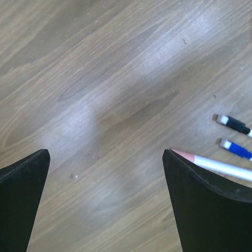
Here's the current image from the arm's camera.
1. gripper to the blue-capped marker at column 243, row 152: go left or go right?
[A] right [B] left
A
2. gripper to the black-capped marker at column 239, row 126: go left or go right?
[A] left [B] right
B
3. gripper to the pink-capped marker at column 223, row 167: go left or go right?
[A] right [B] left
A
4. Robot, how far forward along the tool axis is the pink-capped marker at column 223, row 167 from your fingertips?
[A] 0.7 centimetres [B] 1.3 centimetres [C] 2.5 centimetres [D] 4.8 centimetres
D
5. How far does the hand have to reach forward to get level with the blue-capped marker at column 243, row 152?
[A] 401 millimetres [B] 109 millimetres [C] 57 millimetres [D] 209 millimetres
C
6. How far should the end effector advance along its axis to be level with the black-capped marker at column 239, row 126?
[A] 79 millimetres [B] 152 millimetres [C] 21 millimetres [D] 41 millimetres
A
